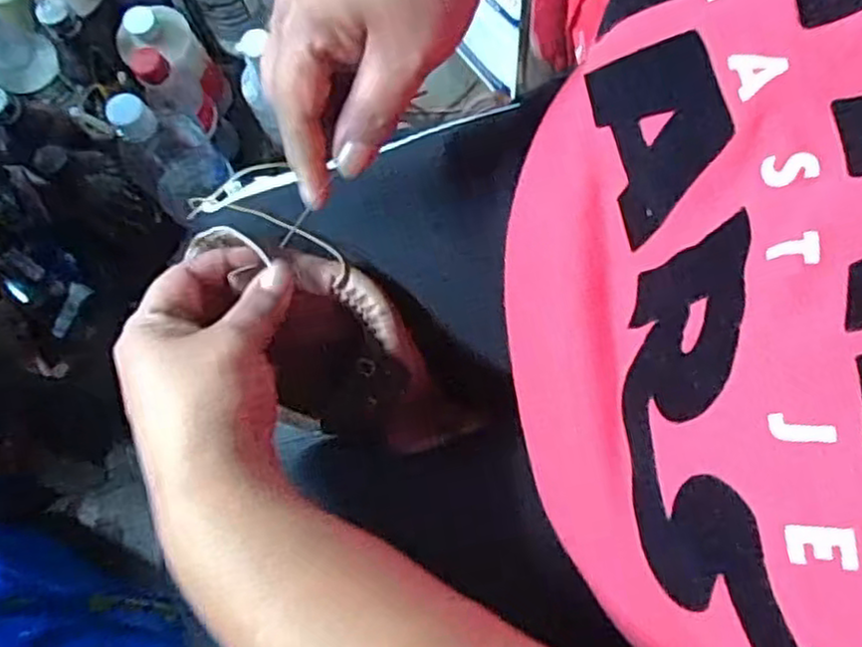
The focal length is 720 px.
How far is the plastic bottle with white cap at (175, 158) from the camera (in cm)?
64.8
